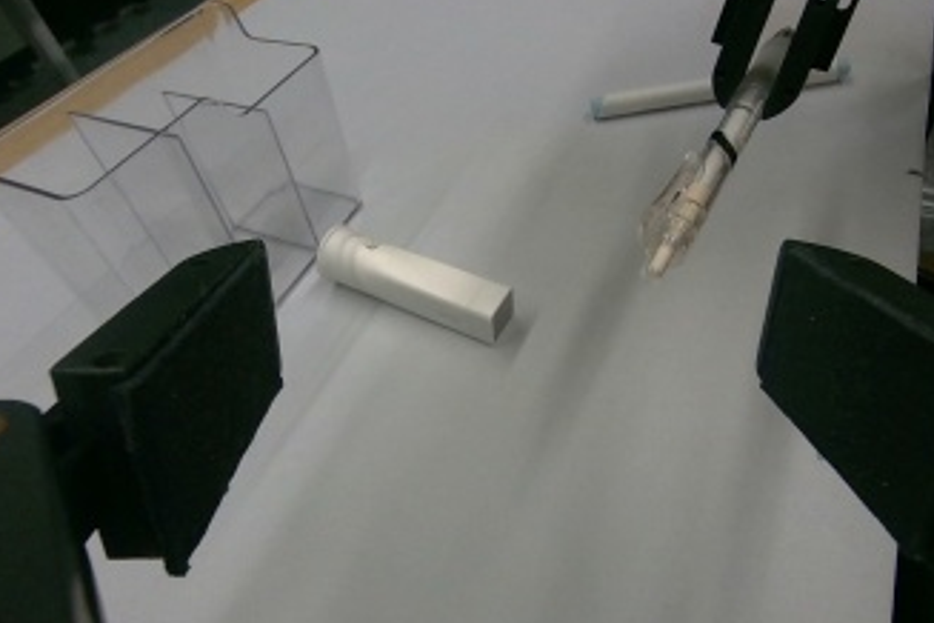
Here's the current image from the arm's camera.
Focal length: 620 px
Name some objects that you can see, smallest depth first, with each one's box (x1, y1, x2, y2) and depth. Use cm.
white rectangular tube: [317, 226, 514, 343]; 24.8 cm
white marker: [591, 60, 851, 120]; 34.9 cm

